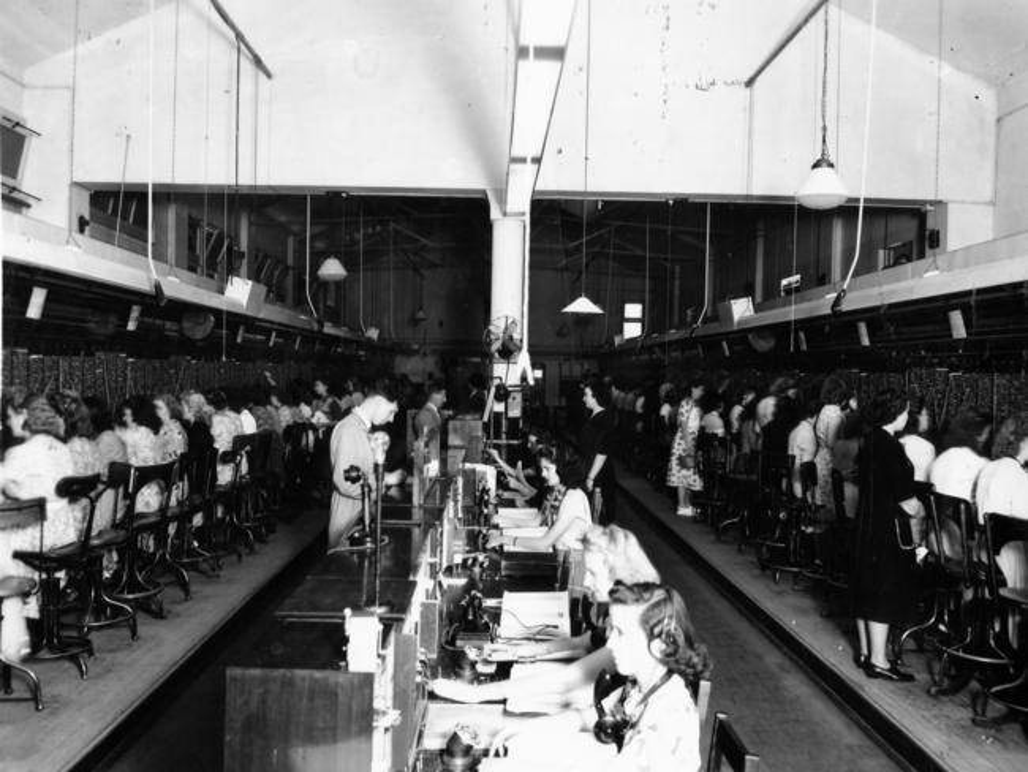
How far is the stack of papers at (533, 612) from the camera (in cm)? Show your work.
Opposite edges: (499, 616), (570, 615)
Real size ≈ 27.8 cm
Size in pixels = √((570 − 499)² + (616 − 615)²) = 71 px
Focal length ≈ 850 px
Distance = focal length × real size / size in pixels = 850 × 27.8 / 71 = 332.8 cm
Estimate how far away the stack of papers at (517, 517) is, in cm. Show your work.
Opposite edges: (493, 517), (542, 517)
Real size ≈ 32.0 cm
Size in pixels = 542 − 493 = 49 px
Distance = focal length × real size / size in pixels = 850 × 32.0 / 49 = 555.1 cm
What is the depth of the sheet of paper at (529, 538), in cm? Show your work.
Opposite edges: (502, 547), (549, 547)
Real size ≈ 28.1 cm
Size in pixels = 549 − 502 = 47 px
Distance = focal length × real size / size in pixels = 850 × 28.1 / 47 = 508.2 cm
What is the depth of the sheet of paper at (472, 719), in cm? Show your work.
Opposite edges: (423, 719), (519, 724)
Real size ≈ 26.9 cm
Size in pixels = √((519 − 423)² + (724 − 719)²) = 96 px
Distance = focal length × real size / size in pixels = 850 × 26.9 / 96 = 238.2 cm
